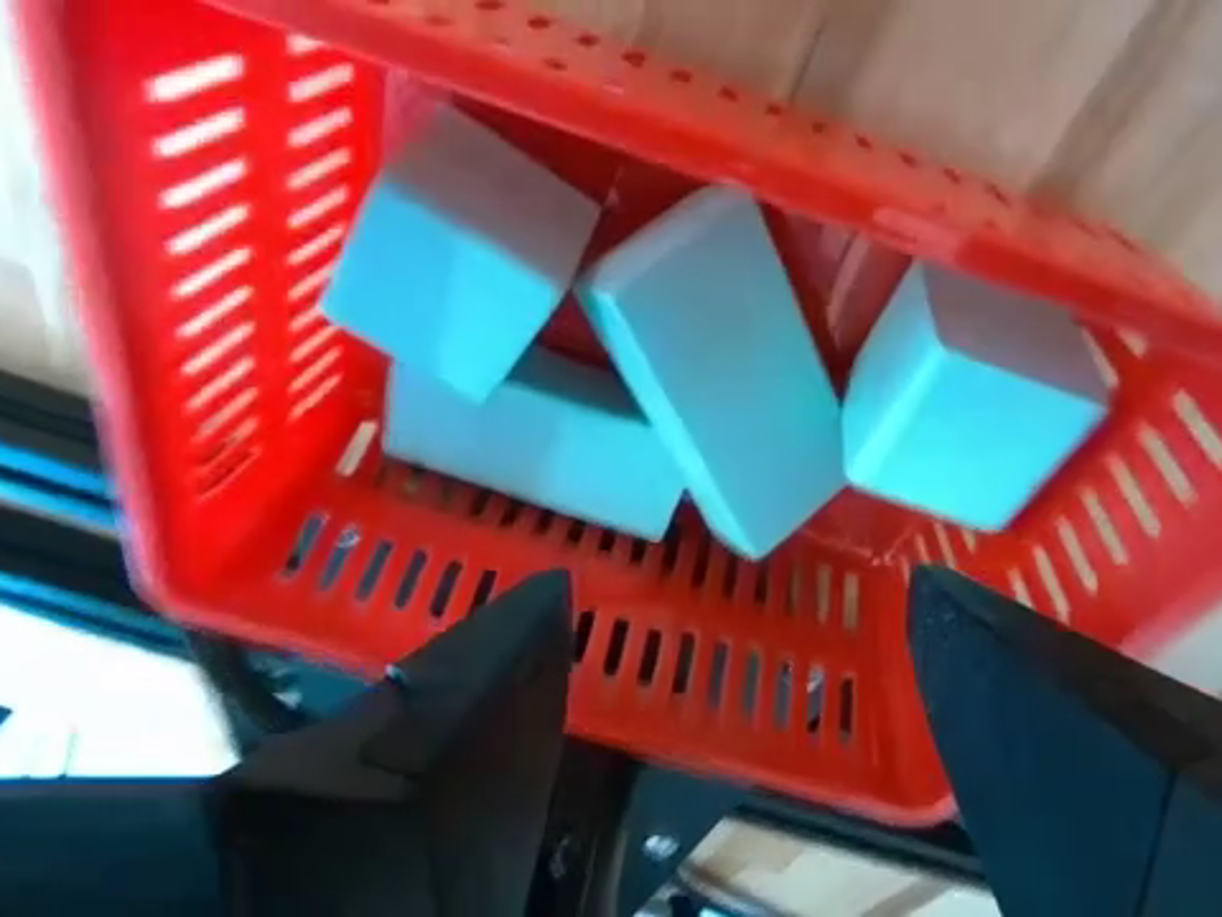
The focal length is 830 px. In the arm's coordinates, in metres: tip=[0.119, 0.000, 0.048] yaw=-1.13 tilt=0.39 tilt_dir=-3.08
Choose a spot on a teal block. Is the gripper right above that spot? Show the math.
Teal block: at (683, 294)
Spot straight below the gripper: (771, 415)
Error right in the picture: about -0.015 m
Error up in the picture: about 0.022 m
Picture right, in the arm's axes = (cos(yaw), sin(yaw)) = (cos(-1.13), sin(-1.13)) = (0.427, -0.904)
Picture up, in the arm's axes = (-sin(yaw), cos(yaw)) = (0.904, 0.427)
Move = error right * picture right + error up * picture up = -0.015 * (0.427, -0.904) + 0.022 * (0.904, 0.427) = (0.013, 0.023) m
New position = tip + move = (0.119, 0.000) + (0.013, 0.023) = (0.132, 0.023) m
Length of the move = sqrt(0.013^2 + 0.023^2) = 0.026 m
Lined up (within 0.02 m)? 0.026 >= 0.02, so no
